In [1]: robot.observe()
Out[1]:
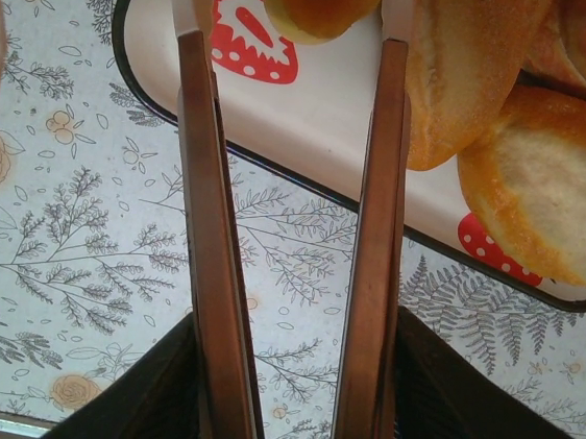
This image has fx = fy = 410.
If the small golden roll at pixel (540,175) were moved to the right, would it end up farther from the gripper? yes
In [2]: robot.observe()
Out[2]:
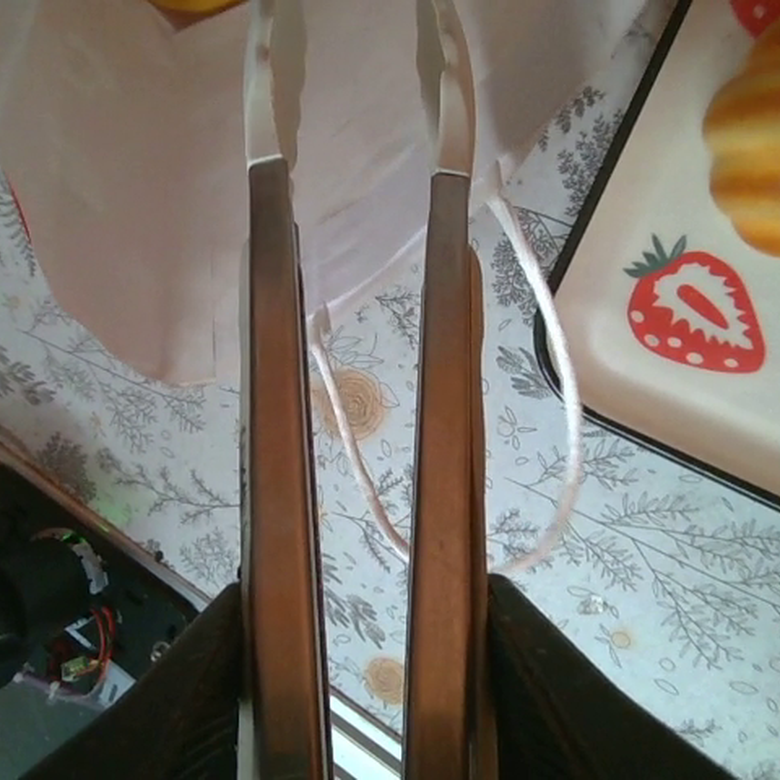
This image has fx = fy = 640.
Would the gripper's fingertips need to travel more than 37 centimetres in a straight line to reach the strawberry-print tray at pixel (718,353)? no
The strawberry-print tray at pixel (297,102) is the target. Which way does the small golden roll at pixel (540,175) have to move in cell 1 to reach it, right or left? left
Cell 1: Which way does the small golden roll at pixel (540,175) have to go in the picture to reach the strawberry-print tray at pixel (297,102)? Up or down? up
